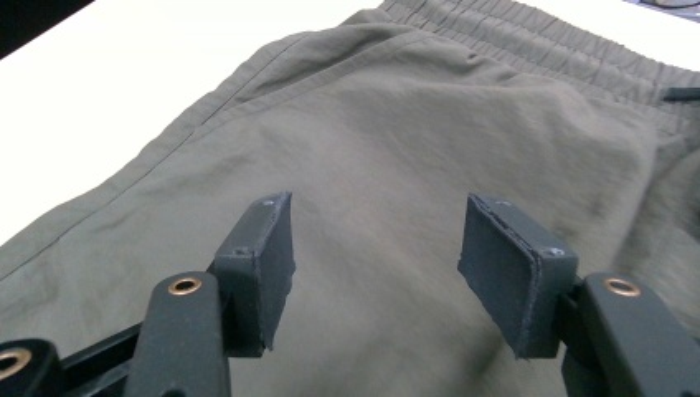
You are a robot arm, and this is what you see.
1. Where along the depth axis is the spot at <81, 159>, counting from the camera? [centimetres]
Approx. 21.8 cm
2. Let me know the depth of the spot at <487, 164>. [centimetres]
Approx. 17.7 cm
3. what depth is the spot at <334, 111> at
[centimetres]
Approx. 20.8 cm
4. 9 cm — is the spot at <149, 176> closer than that to the camera?
No
5. How far is the spot at <149, 176> away from the spot at <334, 111>? [centimetres]
Approx. 11.1 cm
6. how far between the spot at <502, 40> and the spot at <53, 30>
[centimetres]
Approx. 34.1 cm
7. The spot at <425, 219> is how far from the camera? [centimetres]
Approx. 17.3 cm
